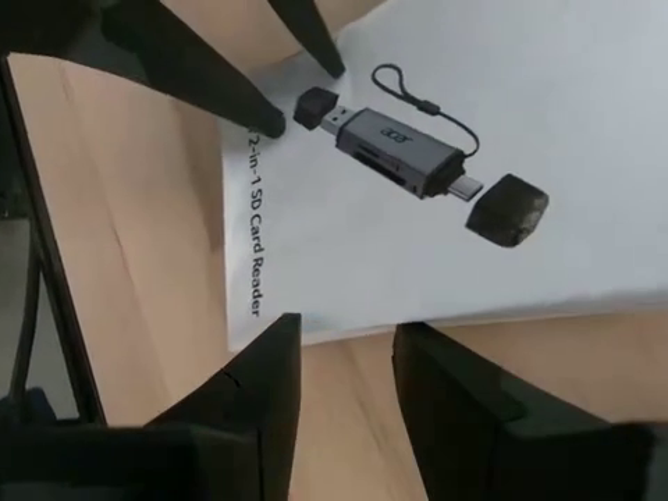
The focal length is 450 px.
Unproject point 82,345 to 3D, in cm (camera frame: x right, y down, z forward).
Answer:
(-13.7, 5.2, 23.7)

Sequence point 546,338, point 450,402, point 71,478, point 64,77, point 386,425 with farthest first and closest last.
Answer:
1. point 64,77
2. point 386,425
3. point 546,338
4. point 450,402
5. point 71,478

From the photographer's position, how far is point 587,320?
0.112m

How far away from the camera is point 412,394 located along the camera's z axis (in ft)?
0.292

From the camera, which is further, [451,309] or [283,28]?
[283,28]

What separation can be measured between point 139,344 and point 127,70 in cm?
14.3

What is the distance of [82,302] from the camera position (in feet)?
0.783

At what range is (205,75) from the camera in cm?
10.9

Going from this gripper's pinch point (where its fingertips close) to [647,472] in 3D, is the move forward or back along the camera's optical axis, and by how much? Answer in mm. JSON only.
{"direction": "back", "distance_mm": 72}

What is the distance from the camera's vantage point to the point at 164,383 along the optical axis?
7.76 inches

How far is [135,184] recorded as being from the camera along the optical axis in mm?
217

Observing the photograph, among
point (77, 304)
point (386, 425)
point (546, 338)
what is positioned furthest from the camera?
point (77, 304)

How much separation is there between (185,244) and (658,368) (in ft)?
0.548

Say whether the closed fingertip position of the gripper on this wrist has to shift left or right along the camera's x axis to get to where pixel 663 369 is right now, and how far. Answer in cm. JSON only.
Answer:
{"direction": "right", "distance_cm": 6.9}

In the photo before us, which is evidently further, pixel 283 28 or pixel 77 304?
pixel 77 304

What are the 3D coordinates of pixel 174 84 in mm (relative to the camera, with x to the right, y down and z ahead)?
(-39, -40, 108)

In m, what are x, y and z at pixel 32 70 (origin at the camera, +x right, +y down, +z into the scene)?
(-0.202, -0.121, 0.289)

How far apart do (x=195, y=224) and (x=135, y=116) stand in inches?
2.91

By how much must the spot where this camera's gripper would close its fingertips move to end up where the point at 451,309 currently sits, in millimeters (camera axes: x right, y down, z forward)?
(24, -5, 1)

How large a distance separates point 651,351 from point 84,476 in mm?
116

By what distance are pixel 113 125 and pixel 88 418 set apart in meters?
0.155

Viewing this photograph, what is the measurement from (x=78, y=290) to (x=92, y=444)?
0.241 meters

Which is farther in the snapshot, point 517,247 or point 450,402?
point 517,247

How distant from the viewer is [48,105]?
10.79 inches

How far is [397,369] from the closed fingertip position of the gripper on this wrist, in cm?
1.4

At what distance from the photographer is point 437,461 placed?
0.259 ft

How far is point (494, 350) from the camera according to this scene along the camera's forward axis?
12.3 centimetres
